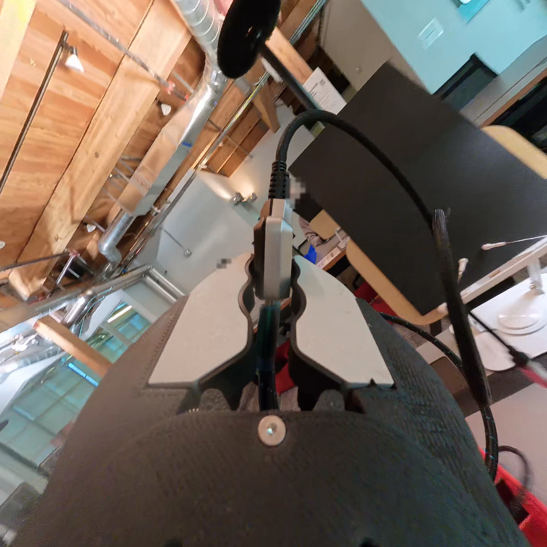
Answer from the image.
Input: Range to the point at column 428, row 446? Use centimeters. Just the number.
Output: 5.1
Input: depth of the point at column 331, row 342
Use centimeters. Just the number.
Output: 7.5
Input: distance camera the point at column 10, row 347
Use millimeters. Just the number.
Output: 3121
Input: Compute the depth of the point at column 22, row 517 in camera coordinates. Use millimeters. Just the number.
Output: 2087
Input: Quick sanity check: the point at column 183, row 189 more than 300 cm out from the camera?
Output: yes
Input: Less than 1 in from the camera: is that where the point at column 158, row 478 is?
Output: no
